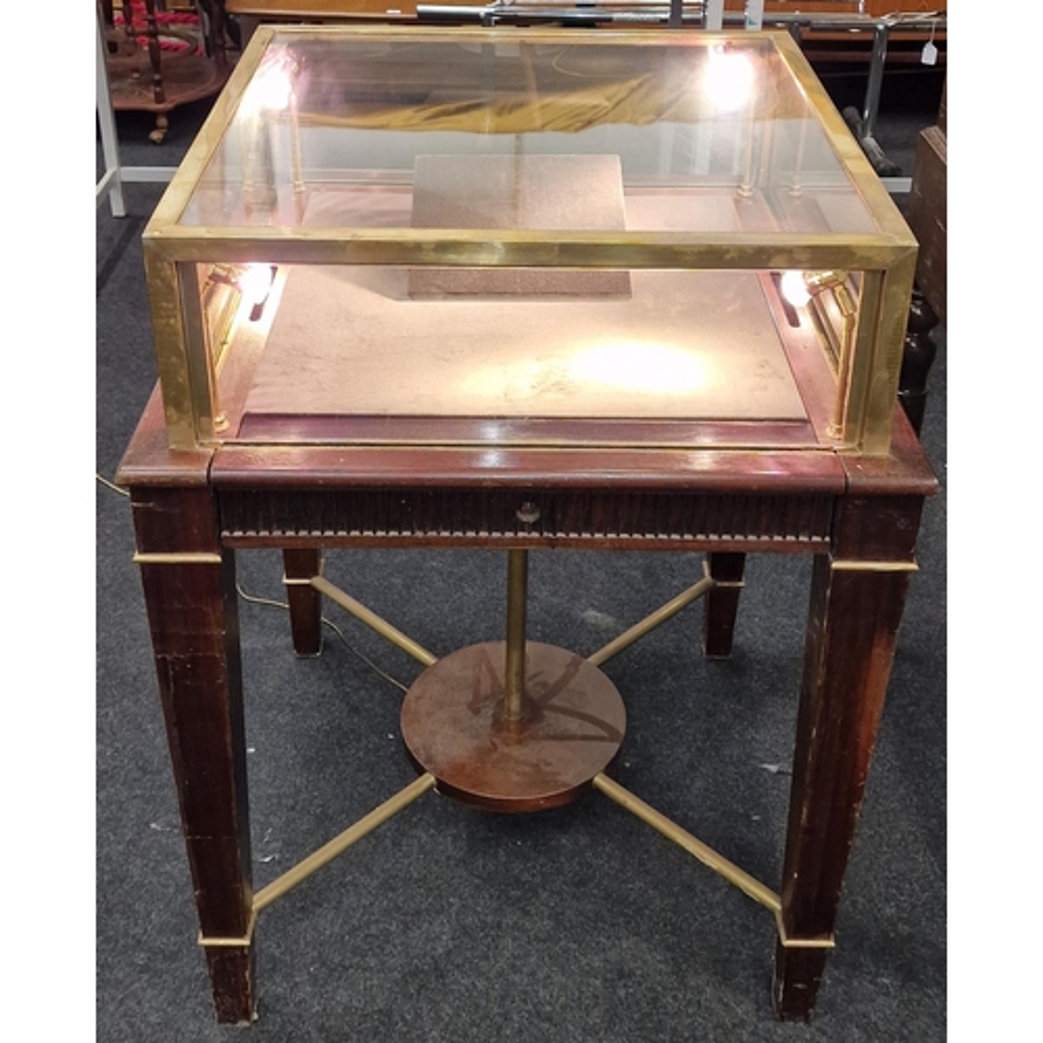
Operator: Camera distance of the tapered wooden leg at (203, 722), in m?
Robot: The camera is 2.02 m from the tapered wooden leg at (203, 722).
Operator: Width of the tapered wooden leg at (203, 722) greater than 0.12 m? (yes/no)
Robot: no
Operator: Please estimate the real-world length of the mahogany table base at (520, 520), taking its longest visible dimension. (Unit: m)
Robot: Roughly 0.68 m at its longest.
Operator: I'd like the real length of the sloped glass top at (530, 134), please. (Unit: m)
Robot: It comes to about 0.70 m.
Operator: longest dimension the brass frame
(Unit: m)
Robot: 0.67 m, roughly.
Operator: Length of the straight line joining the brass frame at (526, 245) and the mahogany table base at (520, 520), in m?
Robot: My estimate is 0.26 m.
